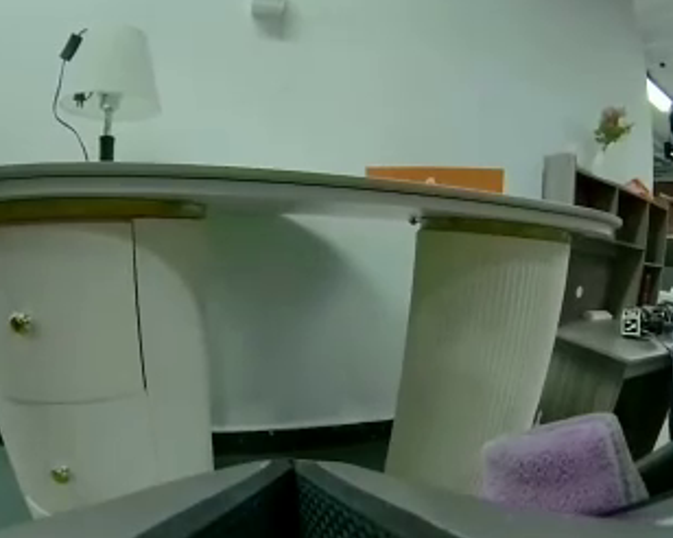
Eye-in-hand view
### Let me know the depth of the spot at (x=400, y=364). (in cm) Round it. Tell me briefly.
The distance between the lens and the spot at (x=400, y=364) is 102 cm.

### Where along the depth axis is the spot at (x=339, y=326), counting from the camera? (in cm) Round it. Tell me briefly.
Relative to the camera, the spot at (x=339, y=326) sits at a depth of 95 cm.

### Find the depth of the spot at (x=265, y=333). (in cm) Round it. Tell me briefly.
From the viewpoint of this photo, the spot at (x=265, y=333) is 88 cm away.

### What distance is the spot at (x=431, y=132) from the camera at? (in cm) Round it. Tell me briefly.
The range from the camera to the spot at (x=431, y=132) is 98 cm.

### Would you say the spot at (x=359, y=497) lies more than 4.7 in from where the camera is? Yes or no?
No.

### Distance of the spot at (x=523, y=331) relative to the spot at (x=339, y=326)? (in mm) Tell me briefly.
Taking depth into account, the spot at (x=339, y=326) and the spot at (x=523, y=331) are 537 mm apart.

